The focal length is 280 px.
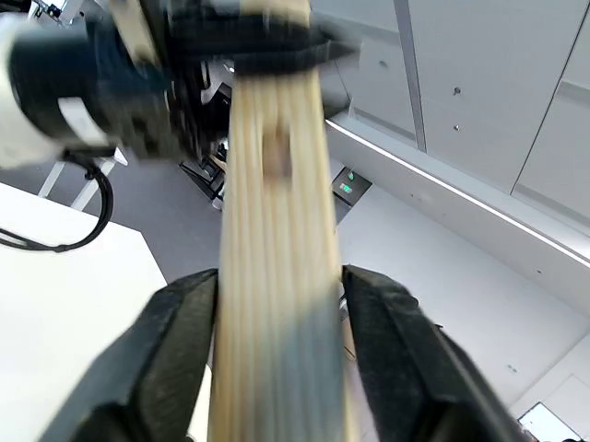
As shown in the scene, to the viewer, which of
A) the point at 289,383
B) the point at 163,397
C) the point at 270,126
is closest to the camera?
the point at 163,397

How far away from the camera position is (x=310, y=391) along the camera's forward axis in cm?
8.2

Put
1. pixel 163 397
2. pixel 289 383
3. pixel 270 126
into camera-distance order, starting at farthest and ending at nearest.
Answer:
1. pixel 270 126
2. pixel 289 383
3. pixel 163 397

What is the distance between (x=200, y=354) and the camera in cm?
8.2

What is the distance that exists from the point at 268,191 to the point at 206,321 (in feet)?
0.17

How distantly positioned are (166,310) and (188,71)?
0.372 feet

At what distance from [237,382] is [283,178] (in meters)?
0.07

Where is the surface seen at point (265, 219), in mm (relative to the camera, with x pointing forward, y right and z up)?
(102, -10, 8)

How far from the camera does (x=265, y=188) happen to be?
4.21 inches

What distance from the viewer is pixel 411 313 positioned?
6.6 centimetres

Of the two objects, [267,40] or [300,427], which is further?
[267,40]

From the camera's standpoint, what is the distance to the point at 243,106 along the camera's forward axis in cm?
12.0

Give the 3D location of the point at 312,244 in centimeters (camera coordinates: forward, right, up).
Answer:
(9.9, 0.7, -0.1)

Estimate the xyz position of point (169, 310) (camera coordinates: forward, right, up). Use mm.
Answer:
(69, -30, -17)

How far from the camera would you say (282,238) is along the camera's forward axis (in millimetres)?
99

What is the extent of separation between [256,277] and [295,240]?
0.02 meters

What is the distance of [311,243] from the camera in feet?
0.32

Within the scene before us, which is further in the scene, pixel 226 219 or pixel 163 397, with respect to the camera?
pixel 226 219

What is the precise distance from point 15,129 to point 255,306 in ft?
0.48

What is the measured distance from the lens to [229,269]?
0.10 m

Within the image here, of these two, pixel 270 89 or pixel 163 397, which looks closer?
pixel 163 397

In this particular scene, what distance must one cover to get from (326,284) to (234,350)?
0.04 metres

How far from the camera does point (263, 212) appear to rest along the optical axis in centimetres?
10.3
